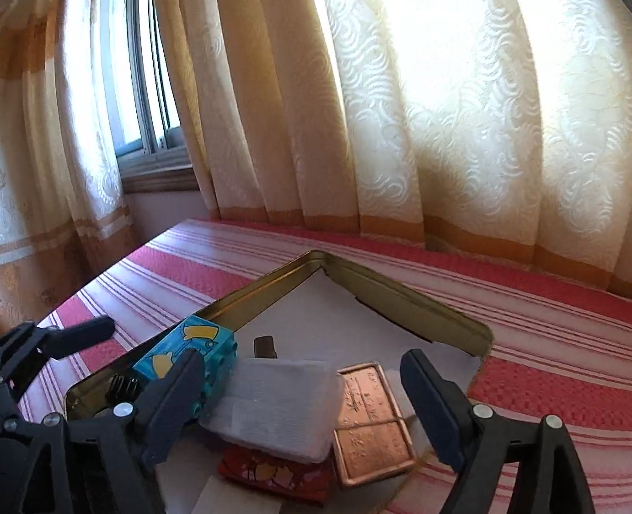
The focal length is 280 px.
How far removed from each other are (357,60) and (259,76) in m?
0.147

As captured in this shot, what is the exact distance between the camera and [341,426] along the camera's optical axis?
0.427 ft

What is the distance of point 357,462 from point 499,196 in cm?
31.6

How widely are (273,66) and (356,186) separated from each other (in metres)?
0.206

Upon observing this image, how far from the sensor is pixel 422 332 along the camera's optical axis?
0.229 metres

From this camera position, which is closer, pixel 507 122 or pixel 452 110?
pixel 507 122

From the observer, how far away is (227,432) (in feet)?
0.419

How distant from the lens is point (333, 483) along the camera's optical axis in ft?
0.371

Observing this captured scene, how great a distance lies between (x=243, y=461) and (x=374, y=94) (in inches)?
13.87

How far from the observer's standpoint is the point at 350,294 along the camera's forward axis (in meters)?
0.282

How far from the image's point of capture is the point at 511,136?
0.232 metres

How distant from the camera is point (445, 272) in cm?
32.5

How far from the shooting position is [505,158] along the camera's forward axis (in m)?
0.252

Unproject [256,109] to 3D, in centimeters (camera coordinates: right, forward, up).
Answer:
(-8.3, 36.0, 21.5)

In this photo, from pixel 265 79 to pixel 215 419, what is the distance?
1.296 feet

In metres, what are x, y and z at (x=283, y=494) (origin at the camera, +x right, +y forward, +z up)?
(-0.015, 0.107, -0.123)

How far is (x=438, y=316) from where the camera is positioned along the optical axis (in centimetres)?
20.9

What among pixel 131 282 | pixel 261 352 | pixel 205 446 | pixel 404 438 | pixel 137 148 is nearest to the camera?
pixel 404 438

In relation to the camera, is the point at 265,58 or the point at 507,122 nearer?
the point at 507,122

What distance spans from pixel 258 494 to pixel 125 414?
4.08 inches

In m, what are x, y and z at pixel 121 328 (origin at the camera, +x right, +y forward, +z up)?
(-0.237, 0.276, -0.085)

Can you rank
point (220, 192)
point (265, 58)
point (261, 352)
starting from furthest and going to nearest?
point (220, 192) > point (265, 58) > point (261, 352)

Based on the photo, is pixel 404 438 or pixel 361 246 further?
pixel 361 246
